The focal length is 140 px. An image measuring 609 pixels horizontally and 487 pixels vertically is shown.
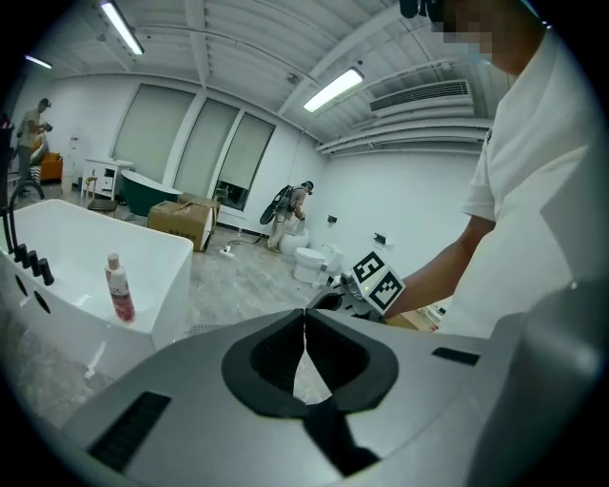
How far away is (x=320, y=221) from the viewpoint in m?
3.134

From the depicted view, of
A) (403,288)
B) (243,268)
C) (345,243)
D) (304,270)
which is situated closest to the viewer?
(403,288)

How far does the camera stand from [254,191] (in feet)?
10.027

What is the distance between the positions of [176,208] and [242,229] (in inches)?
68.77

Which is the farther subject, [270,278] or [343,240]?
[343,240]

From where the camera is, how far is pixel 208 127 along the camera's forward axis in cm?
226.9

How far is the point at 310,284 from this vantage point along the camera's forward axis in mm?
2139

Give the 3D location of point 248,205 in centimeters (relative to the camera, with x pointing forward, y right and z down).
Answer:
(310.3, -126.3, -79.7)

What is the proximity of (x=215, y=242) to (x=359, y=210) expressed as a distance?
2463mm

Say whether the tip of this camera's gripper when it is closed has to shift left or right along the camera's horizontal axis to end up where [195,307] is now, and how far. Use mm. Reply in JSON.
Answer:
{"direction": "left", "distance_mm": 895}

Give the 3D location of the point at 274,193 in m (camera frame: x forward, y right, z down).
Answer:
(3.213, -0.693, -1.102)

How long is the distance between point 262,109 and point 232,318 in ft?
12.802

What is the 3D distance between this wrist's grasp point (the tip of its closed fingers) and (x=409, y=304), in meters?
0.234

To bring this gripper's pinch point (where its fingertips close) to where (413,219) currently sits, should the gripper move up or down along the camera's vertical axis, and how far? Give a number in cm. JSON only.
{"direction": "up", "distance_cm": 32.8}

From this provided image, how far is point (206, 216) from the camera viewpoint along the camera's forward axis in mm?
1540

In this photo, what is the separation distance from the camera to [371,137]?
194.3 cm

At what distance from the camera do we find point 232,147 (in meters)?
2.653

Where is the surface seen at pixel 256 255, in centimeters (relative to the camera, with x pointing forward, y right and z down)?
(237.0, -81.5, 24.9)

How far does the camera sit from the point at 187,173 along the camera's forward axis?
7.900 feet

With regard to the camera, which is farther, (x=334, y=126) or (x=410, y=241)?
(x=334, y=126)

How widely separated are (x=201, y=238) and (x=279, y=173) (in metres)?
2.271

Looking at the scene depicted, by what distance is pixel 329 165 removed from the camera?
331.0 centimetres

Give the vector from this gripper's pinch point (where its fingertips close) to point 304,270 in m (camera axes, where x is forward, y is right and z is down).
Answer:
(2.018, 0.001, 0.395)

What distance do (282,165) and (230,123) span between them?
4.979 feet

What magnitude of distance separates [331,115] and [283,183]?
176.1cm

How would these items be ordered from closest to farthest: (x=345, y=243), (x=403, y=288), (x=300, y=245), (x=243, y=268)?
(x=403, y=288), (x=243, y=268), (x=345, y=243), (x=300, y=245)

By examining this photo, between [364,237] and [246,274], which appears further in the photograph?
[364,237]
